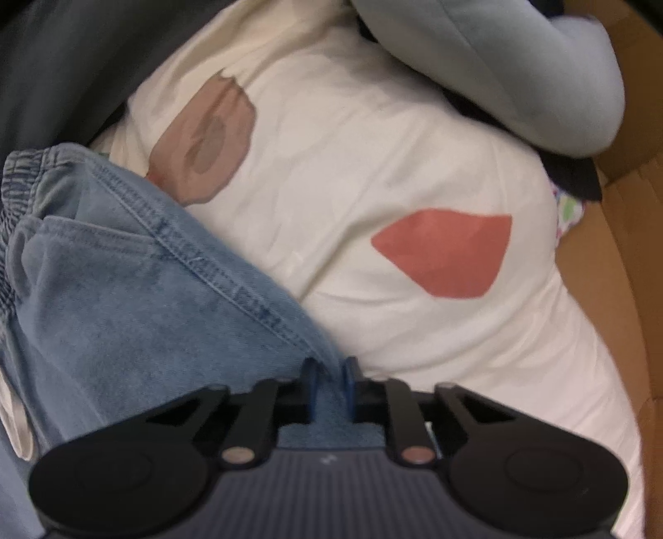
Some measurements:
- Which is closest to the camera between the light blue denim garment seen at <124, 270> and the pale sleeve seen at <518, 62>? Return JSON.
- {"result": "pale sleeve"}
- Guess how far the surface at <489, 72> is from the lens. [inches] Return JSON.
- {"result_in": 4.1}
- Depth estimate for the cream cloth seen at <331, 166>, please. [inches] Return JSON.
- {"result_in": 5.5}
